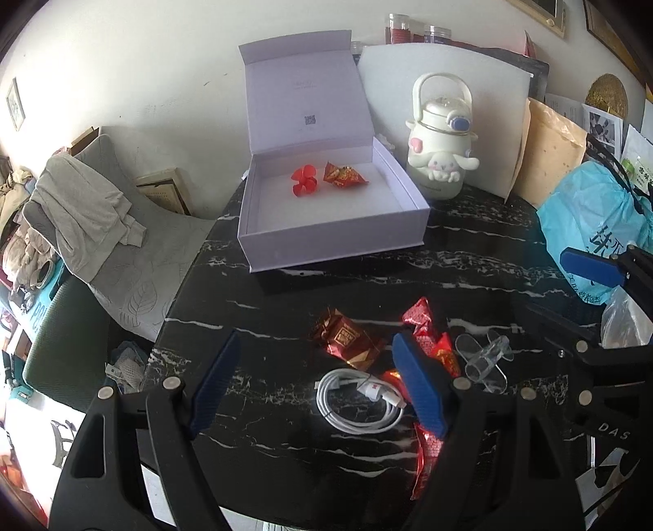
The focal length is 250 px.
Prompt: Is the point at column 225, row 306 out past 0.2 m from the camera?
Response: Yes.

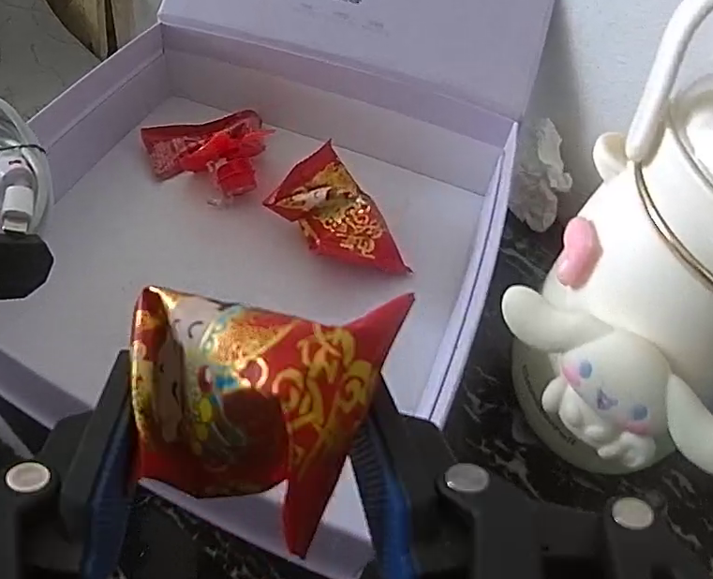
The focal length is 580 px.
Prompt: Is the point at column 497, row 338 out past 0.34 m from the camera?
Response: No.

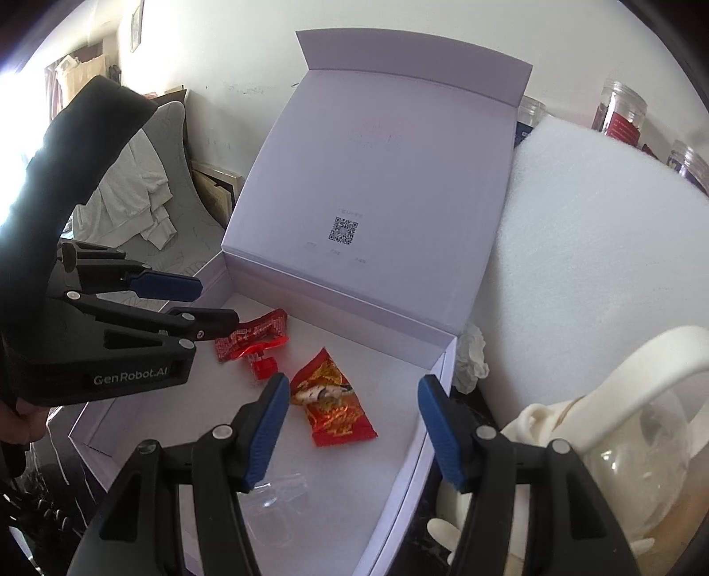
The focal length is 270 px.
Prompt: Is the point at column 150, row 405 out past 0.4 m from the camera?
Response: No.

